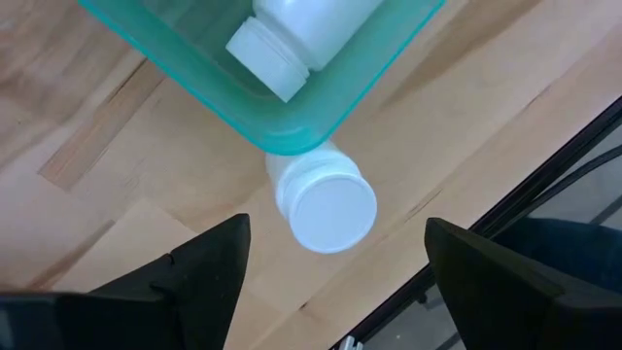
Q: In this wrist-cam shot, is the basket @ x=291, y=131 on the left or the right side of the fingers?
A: Left
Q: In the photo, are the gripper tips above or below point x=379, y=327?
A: Above
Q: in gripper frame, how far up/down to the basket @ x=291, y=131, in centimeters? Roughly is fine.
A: Up by 3 cm
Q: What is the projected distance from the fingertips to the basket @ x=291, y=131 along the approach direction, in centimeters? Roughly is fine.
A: 3 cm
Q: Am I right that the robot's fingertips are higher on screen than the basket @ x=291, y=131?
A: No
